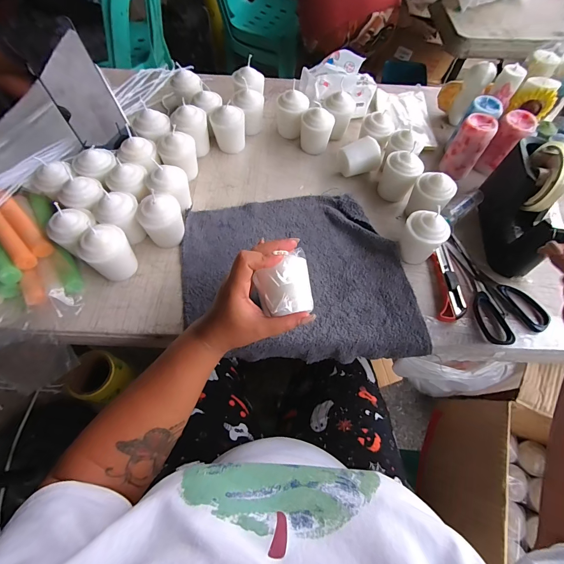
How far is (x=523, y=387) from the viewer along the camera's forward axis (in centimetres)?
48.3

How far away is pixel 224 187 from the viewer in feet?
1.71

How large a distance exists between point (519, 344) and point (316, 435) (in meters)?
0.31

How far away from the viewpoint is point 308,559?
0.20m

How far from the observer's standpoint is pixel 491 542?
39.9cm

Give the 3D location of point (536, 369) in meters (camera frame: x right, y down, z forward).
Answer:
(0.401, 0.138, 0.485)

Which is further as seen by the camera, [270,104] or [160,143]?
[270,104]

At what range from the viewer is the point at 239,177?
53.6 cm

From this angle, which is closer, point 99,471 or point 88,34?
point 99,471

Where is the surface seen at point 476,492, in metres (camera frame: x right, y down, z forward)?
(0.280, 0.303, 0.442)

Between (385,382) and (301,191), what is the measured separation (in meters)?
0.68

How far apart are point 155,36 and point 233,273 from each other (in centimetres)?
130.5

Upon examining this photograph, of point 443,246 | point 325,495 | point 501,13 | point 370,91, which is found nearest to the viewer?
point 325,495

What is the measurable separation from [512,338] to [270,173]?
1.440 ft

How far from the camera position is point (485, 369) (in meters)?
0.47

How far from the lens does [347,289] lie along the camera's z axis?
43.0cm

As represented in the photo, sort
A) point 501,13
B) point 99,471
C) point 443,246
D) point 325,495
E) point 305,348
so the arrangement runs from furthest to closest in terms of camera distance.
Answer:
1. point 501,13
2. point 443,246
3. point 305,348
4. point 99,471
5. point 325,495

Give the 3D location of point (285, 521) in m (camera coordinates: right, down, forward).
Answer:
(0.003, 0.174, 0.223)

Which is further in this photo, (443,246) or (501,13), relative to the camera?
(501,13)

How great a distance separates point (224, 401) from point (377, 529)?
0.35 metres

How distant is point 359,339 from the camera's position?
0.40 m

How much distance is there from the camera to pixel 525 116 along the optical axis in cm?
48.9

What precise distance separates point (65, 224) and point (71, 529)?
32.4 cm
